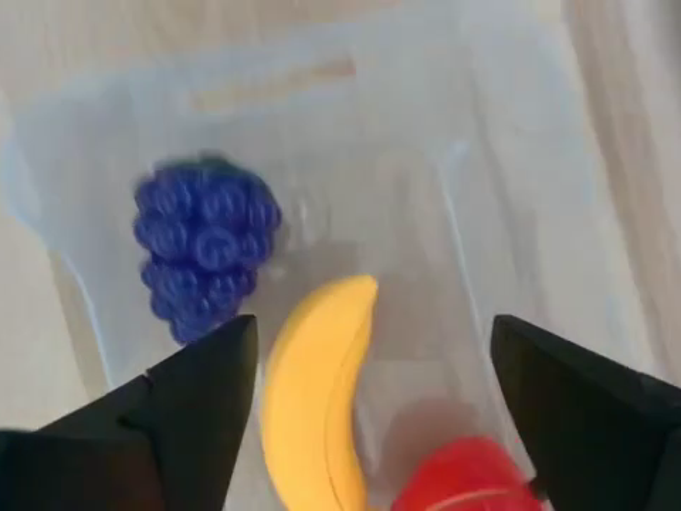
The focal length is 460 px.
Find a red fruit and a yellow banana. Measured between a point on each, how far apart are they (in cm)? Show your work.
Red fruit: pixel (467, 480), depth ~ 15.0 cm
Yellow banana: pixel (325, 334), depth ~ 15.9 cm
Difference in the image plane ~ 6.6 cm
Depth difference = 15.9 - 15.0 = 0.9 cm
Distance = sqrt(difference in the image plane**2 + depth difference**2) = sqrt(6.6**2 + 0.9**2) = 6.7 cm
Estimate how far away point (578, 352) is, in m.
0.084
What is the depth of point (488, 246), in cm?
19.2
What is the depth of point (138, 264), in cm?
18.7
